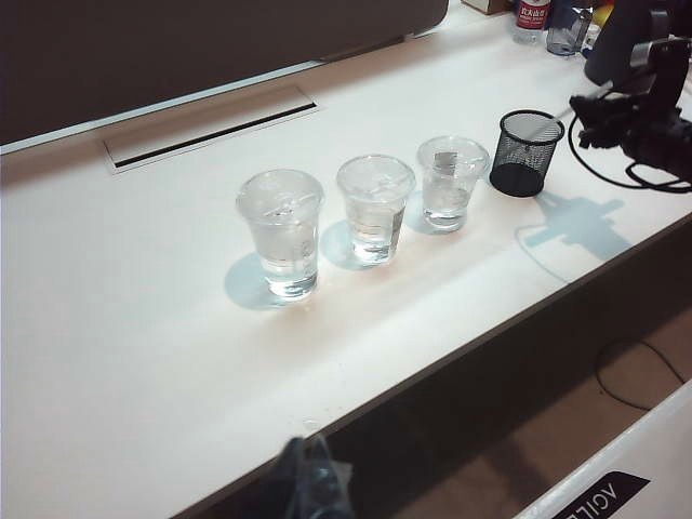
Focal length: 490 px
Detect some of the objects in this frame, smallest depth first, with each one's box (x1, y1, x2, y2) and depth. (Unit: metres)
- clear plastic cup: [236, 170, 324, 301], 0.532 m
- clear plastic cup: [337, 155, 415, 265], 0.594 m
- clear plastic cup: [417, 136, 491, 232], 0.647 m
- black mesh pen holder: [490, 110, 564, 197], 0.695 m
- black computer monitor: [0, 0, 448, 144], 0.783 m

